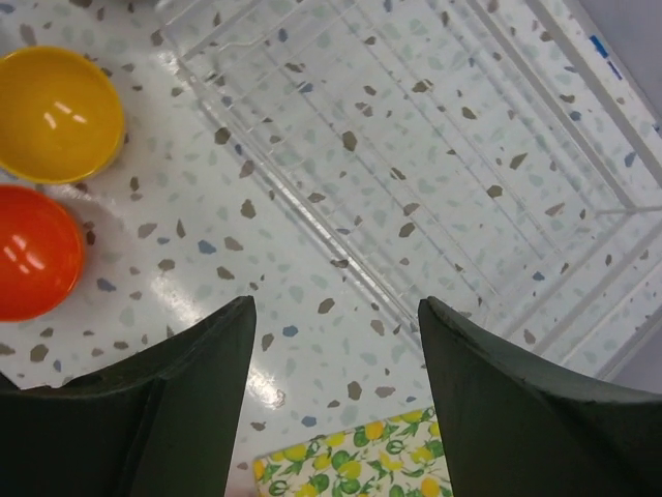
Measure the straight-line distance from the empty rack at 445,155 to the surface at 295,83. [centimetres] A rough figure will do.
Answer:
18 centimetres
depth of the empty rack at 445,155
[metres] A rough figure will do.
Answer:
0.45 metres
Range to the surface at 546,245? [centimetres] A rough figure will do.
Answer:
47 centimetres
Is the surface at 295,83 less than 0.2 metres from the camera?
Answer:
no
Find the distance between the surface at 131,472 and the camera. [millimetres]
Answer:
66 millimetres
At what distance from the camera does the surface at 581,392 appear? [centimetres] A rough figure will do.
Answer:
6 centimetres
